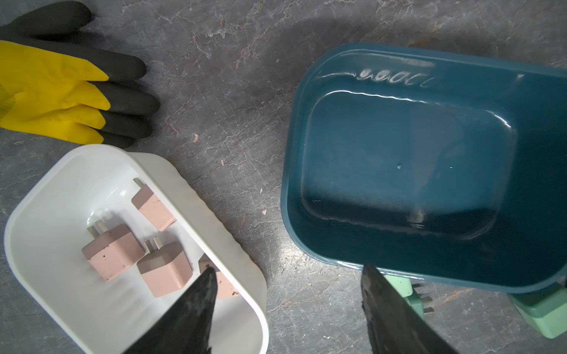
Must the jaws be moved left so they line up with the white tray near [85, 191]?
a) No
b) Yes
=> b
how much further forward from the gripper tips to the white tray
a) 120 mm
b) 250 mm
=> a
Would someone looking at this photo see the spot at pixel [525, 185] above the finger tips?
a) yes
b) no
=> a
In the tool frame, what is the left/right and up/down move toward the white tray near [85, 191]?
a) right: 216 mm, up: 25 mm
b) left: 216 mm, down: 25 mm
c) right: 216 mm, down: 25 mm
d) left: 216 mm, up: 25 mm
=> b
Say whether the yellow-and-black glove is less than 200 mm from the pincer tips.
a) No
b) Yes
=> a
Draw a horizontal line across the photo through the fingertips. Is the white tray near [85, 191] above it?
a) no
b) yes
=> b
